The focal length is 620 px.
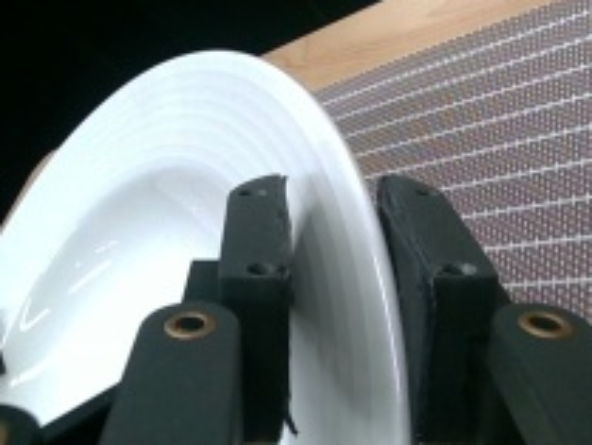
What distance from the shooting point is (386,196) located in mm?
96

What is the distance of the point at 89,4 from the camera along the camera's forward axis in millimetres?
1327

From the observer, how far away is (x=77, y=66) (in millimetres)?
1307

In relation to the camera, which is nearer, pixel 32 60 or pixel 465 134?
pixel 465 134

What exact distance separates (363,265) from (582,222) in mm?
112

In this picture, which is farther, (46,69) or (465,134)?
(46,69)

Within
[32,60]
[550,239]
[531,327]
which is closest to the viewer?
[531,327]

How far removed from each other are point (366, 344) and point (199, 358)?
0.082 feet

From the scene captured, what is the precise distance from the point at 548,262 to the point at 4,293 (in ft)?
0.57

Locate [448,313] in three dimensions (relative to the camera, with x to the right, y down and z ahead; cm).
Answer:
(1.8, 1.1, 7.3)

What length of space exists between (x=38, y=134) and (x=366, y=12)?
1097mm

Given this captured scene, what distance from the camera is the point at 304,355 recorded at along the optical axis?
0.09 metres

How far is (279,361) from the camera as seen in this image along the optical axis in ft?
0.25

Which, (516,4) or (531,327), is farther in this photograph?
(516,4)

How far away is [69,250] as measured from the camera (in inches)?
7.52

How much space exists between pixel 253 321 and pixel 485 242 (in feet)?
0.43

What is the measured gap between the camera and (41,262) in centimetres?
19.6

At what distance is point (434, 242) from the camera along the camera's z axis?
8.0 cm

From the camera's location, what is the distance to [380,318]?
0.259 feet

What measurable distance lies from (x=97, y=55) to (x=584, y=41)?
129.4 centimetres

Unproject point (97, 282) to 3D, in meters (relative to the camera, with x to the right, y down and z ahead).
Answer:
(-0.061, 0.018, 0.189)

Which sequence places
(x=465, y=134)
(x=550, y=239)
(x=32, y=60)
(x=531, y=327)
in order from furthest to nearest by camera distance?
1. (x=32, y=60)
2. (x=465, y=134)
3. (x=550, y=239)
4. (x=531, y=327)

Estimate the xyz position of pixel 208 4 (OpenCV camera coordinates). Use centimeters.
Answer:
(-20.1, -49.6, 137.3)
